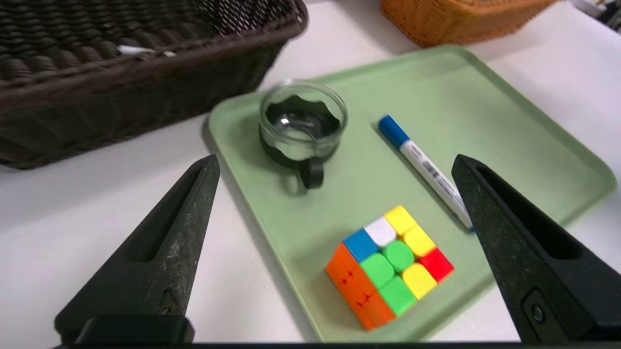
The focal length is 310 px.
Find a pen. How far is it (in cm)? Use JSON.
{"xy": [436, 180], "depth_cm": 29.4}
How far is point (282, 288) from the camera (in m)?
0.237
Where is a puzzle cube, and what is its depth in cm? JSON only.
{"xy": [386, 267], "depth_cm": 19.4}
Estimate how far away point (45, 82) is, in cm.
18.4
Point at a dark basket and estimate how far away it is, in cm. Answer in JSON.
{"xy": [87, 96], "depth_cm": 20.3}
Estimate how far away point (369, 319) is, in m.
0.211
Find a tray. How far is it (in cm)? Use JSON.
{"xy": [462, 113], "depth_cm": 37.6}
